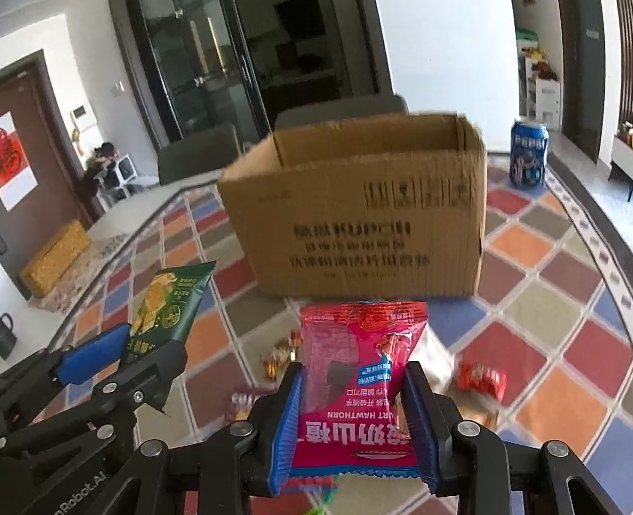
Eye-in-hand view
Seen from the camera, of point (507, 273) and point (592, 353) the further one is point (507, 273).
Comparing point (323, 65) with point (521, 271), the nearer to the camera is point (521, 271).
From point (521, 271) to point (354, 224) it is 7.7 inches.
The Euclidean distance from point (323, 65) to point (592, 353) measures 146.1 inches.
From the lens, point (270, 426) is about 2.9 inches away.
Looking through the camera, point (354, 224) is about 10.1 inches away.
